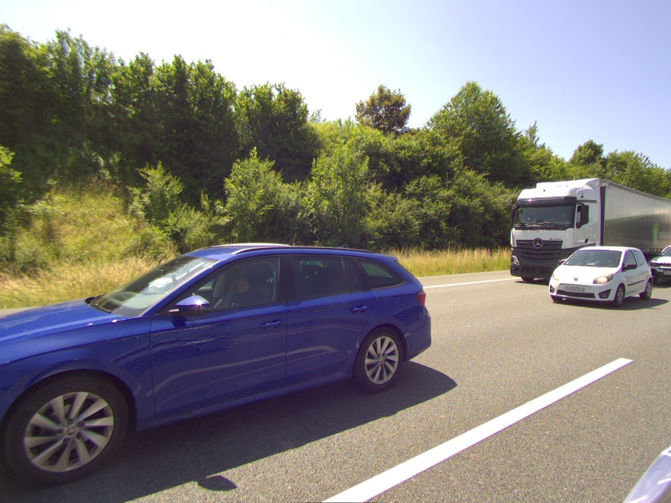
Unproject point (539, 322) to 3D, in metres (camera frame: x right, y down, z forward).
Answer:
(3.94, 1.32, 8.02)

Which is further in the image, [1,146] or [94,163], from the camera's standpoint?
[94,163]

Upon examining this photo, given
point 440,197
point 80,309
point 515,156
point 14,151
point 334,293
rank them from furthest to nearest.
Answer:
point 515,156 → point 440,197 → point 14,151 → point 334,293 → point 80,309

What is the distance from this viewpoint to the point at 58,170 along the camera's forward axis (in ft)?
62.1

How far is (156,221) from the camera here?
695 inches

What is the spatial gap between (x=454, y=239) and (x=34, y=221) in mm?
21330

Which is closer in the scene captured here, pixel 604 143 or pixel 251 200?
pixel 251 200

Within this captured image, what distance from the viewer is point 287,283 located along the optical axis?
3.73 metres

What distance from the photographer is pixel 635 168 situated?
6147cm

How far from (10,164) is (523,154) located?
34.7m

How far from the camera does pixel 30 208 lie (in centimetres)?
1563

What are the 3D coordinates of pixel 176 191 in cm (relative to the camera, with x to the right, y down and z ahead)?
(-704, -257, 1853)

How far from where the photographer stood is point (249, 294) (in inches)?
155

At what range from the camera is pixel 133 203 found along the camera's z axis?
18042 mm

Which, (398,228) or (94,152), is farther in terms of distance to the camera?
(398,228)

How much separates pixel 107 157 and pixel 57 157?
2.07 m

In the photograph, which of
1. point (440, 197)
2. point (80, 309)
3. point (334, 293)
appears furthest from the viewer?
point (440, 197)

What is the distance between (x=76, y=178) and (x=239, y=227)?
27.2 feet

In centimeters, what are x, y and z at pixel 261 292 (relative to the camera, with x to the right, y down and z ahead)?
(-68, 36, 382)

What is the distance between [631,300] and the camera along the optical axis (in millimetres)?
11050

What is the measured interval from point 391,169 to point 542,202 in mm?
14933

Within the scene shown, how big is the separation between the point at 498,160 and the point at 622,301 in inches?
1090

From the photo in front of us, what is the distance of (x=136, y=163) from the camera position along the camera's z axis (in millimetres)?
22047
